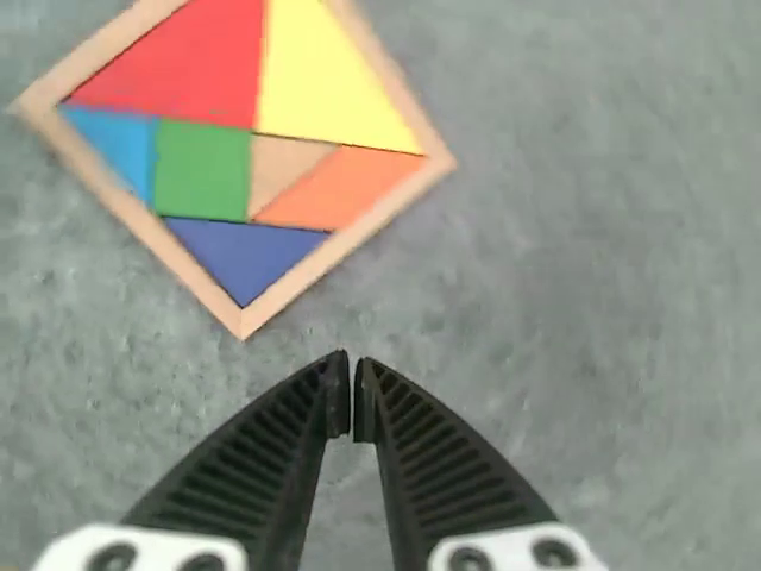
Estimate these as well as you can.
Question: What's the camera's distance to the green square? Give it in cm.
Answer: 22.0 cm

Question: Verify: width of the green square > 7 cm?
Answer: No

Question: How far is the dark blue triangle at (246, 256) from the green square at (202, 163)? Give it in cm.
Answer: 4.1 cm

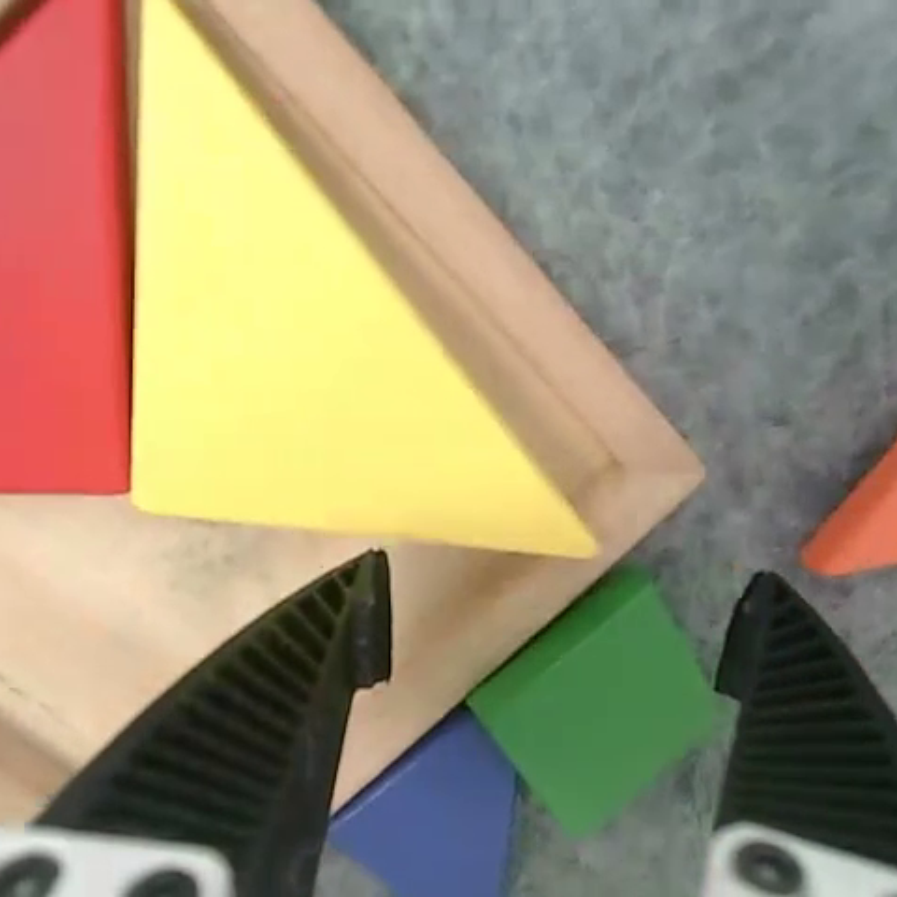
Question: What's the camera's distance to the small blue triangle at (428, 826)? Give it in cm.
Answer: 15.7 cm

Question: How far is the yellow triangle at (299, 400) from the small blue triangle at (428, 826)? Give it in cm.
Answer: 8.4 cm

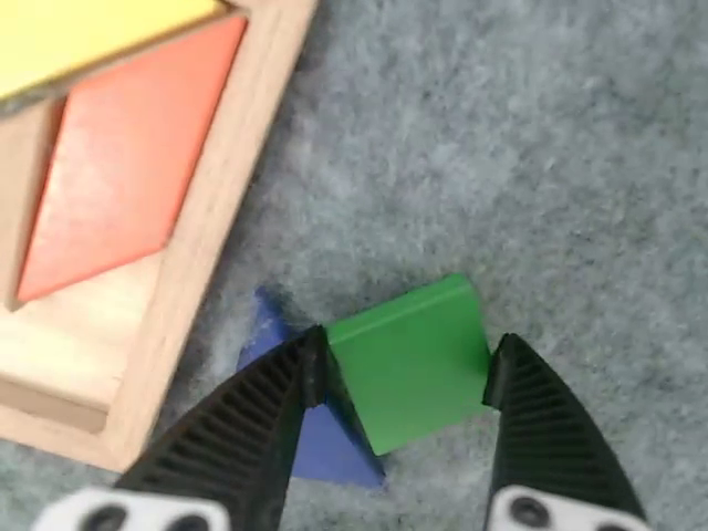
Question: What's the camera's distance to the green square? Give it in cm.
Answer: 11.4 cm

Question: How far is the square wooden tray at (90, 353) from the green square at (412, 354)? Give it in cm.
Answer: 7.8 cm

